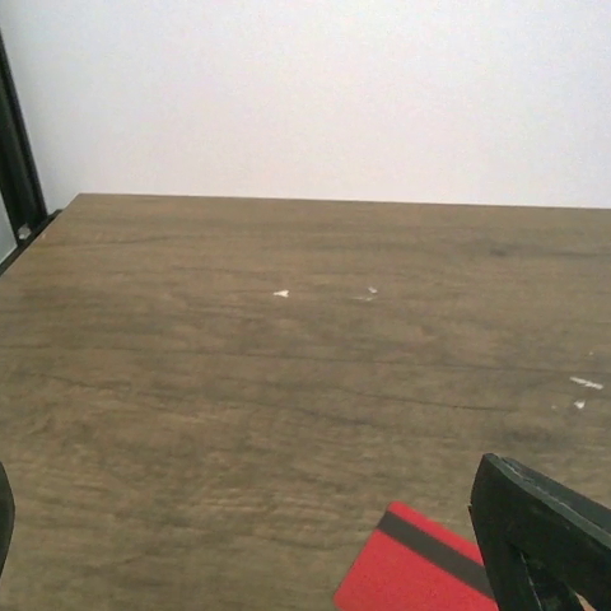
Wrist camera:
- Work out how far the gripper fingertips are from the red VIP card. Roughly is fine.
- About 0.13 m
